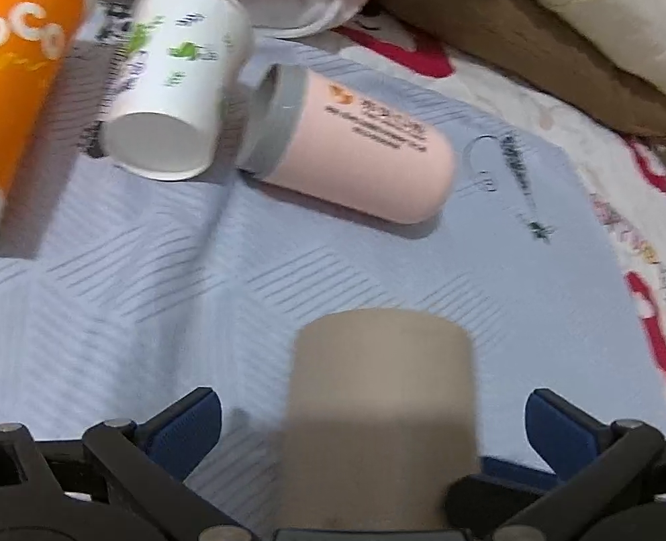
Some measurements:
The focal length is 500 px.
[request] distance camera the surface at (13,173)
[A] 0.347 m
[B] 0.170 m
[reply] B
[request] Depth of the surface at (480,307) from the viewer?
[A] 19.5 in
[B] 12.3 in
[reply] B
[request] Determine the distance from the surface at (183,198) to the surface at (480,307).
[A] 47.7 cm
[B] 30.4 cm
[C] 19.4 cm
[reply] C
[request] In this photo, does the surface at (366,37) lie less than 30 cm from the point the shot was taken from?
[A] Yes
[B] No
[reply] B
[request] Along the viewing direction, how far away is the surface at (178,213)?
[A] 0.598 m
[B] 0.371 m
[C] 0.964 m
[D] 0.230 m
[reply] D
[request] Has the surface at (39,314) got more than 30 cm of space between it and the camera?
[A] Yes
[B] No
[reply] B
